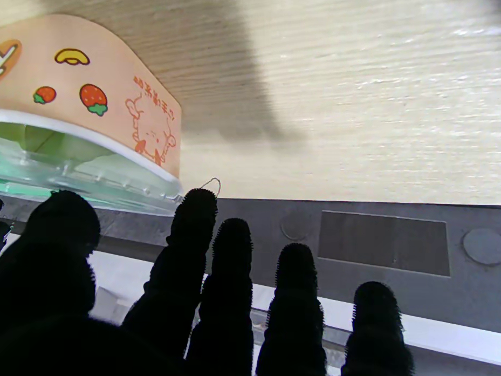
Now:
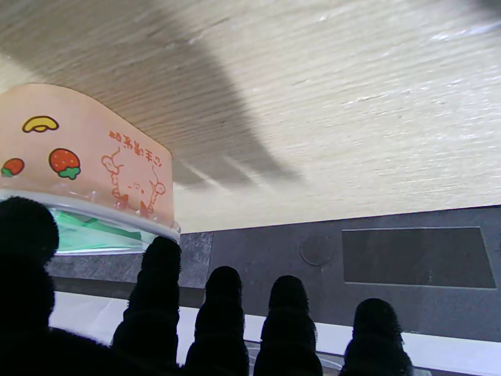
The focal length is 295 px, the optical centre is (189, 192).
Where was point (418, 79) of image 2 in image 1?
[430, 69]
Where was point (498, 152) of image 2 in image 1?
[479, 153]
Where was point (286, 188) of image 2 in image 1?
[282, 162]
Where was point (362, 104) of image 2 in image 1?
[375, 86]
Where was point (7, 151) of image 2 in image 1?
[39, 78]
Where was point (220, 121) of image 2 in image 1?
[240, 83]
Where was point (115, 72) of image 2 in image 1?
[153, 15]
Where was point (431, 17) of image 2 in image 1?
[457, 11]
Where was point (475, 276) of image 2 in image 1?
[432, 264]
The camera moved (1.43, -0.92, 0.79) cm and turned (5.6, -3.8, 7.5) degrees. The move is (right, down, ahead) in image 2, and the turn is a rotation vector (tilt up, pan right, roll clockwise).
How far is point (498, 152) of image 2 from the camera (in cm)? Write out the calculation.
Match in image 1: (479, 153)
Lens distortion: too large to triangulate
Estimated depth: about 16.6 cm
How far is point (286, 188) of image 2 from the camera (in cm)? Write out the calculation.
Match in image 1: (282, 162)
Lens distortion: small
Without the rotation = (282, 162) rotated by (-5.6, 3.8, -7.5) degrees = (300, 177)
Disparity in x = 300 - 286 = 14 px
Pixels from centre = 300 - 189 = 111 px
Depth = (focal length * move right - pixels from centre * move ahead) / disparity = (295 * 1.43 - 111 * 0.79) / 14 = (421.85 - 87.69) / 14 = 334.16 / 14 = 23.9 cm
